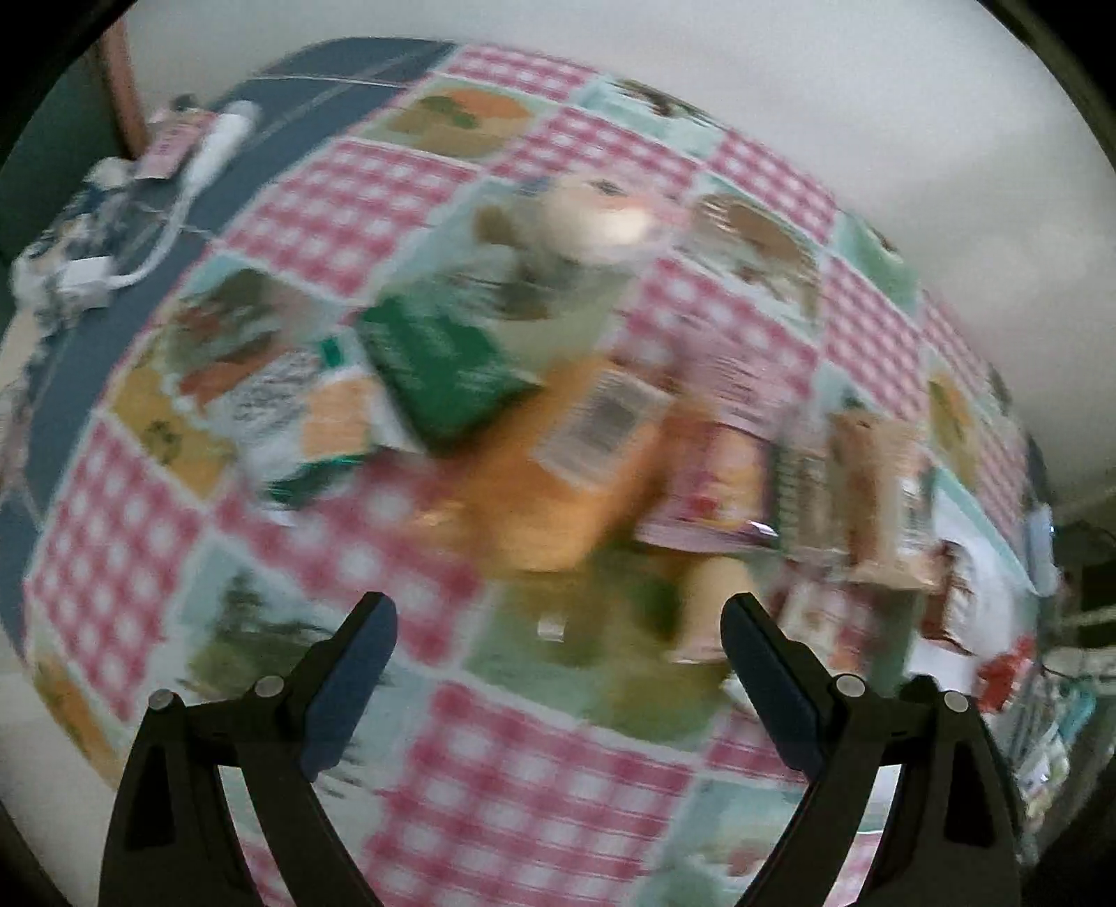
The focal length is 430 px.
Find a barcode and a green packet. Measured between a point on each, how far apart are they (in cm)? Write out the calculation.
Barcode: at (583, 448), depth ≈ 13.6 cm
Green packet: at (447, 372), depth ≈ 15.3 cm
Gap in the image plane ≈ 5.8 cm
Depth gap = 15.3 - 13.6 = 1.7 cm
Distance = √(gap in the image plane² + depth gap²) = √(5.8² + 1.7²) = 6.0 cm
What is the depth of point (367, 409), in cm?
14.4
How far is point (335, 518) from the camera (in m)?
0.16
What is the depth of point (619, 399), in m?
0.14
